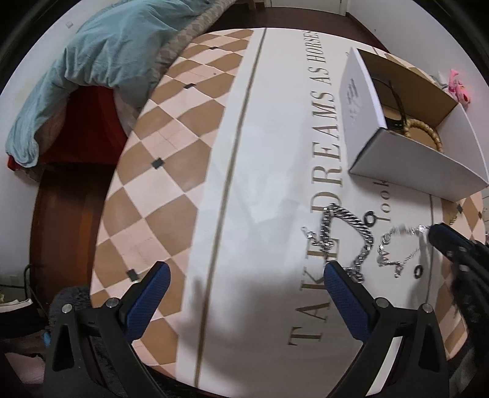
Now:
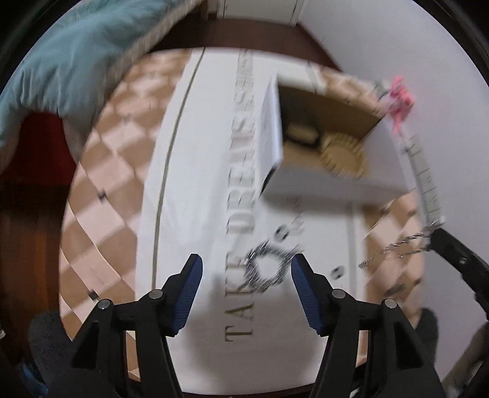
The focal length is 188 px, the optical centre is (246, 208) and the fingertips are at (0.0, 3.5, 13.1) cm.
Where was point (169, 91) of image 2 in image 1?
[236, 58]
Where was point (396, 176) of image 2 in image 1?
[478, 165]
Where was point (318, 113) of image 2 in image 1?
[400, 91]
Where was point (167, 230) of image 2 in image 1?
[236, 204]
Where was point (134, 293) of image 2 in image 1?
[185, 277]
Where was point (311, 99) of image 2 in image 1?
[397, 72]
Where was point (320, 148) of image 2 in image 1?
[405, 128]
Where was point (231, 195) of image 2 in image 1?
[316, 170]
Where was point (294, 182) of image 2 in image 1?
[389, 157]
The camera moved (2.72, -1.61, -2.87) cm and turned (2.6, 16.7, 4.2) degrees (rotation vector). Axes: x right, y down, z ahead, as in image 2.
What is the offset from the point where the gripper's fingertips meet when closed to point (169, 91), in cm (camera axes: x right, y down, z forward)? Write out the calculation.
Same point in image 1: (236, 58)
Lens distortion: too large to triangulate
Depth ~ 23.2 cm
Right of the camera ~ -11.9 cm
Down from the camera ~ -18.0 cm
Offset = (right, down, depth) - fingertips = (-11.9, -18.0, 23.2) - (0.0, 3.5, 13.1) = (-11.9, -21.5, 10.1) cm
Would the fingertips close on that exact spot? no
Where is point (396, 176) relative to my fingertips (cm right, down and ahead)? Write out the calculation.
Same point in image 1: (478, 165)
Lens distortion: too large to triangulate
Depth ~ 18.8 cm
Right of the camera ~ 20.0 cm
Down from the camera ~ -4.3 cm
Offset = (right, down, depth) - fingertips = (20.0, -4.3, 18.8) - (0.0, 3.5, 13.1) = (20.0, -7.8, 5.7) cm
Would the fingertips close on that exact spot? no
